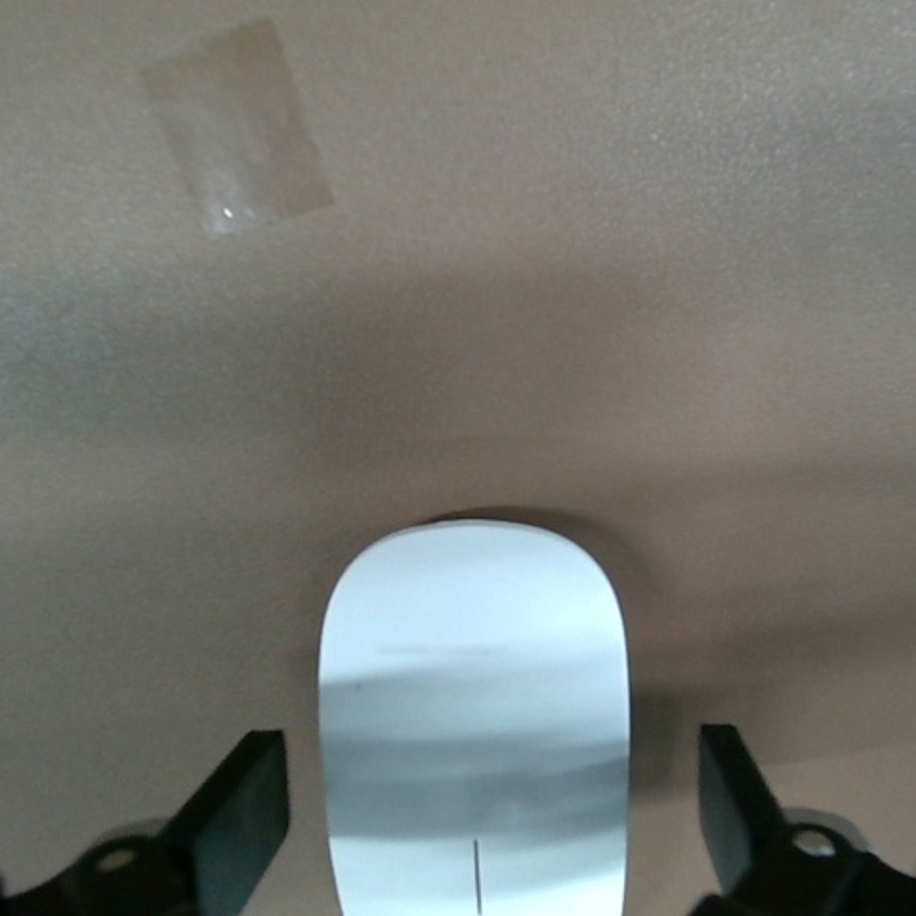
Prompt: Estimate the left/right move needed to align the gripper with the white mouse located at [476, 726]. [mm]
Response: Left: 2mm

